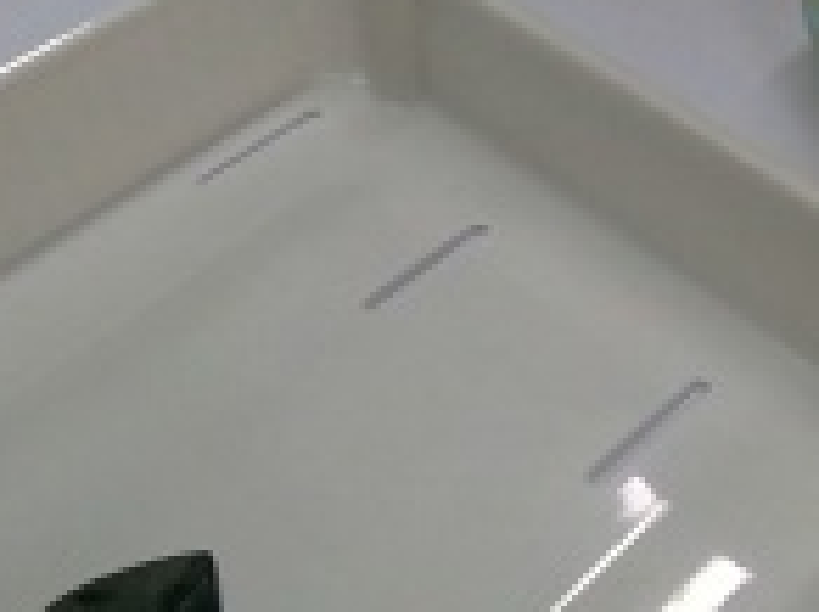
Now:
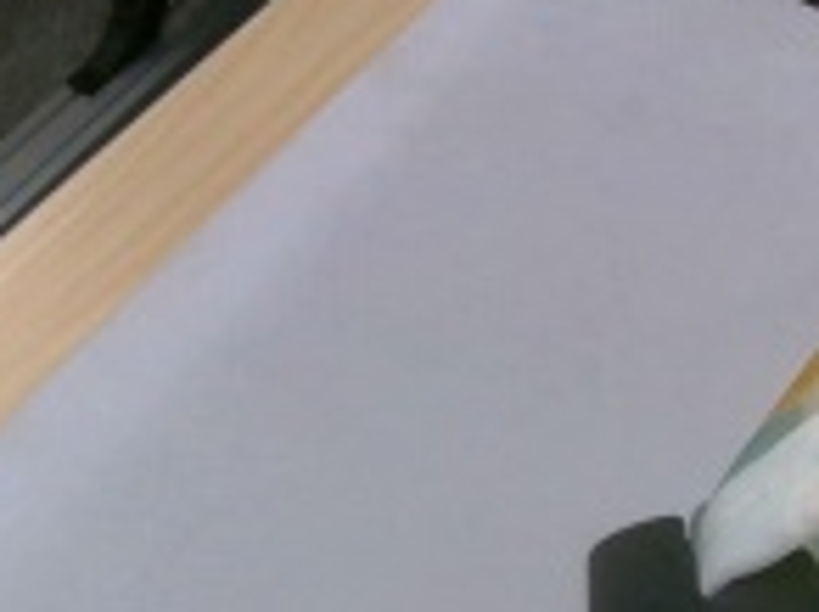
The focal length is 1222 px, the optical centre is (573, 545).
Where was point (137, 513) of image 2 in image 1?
out of view
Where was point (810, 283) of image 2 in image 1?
out of view
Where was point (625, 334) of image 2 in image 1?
out of view
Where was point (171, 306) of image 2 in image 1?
out of view
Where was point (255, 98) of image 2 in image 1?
out of view
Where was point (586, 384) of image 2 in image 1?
out of view
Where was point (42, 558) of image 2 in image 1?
out of view
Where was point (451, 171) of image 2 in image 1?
out of view
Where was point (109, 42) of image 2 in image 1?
out of view
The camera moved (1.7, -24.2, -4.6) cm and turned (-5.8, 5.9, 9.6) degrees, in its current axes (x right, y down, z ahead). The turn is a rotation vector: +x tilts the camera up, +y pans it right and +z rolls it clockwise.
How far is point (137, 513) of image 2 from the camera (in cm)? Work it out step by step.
Same point in image 1: out of view, so can't triangulate
Depth by eye ≈ 38.5 cm
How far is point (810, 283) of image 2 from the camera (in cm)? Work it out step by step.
Same point in image 1: out of view, so can't triangulate
Depth by eye ≈ 43.8 cm
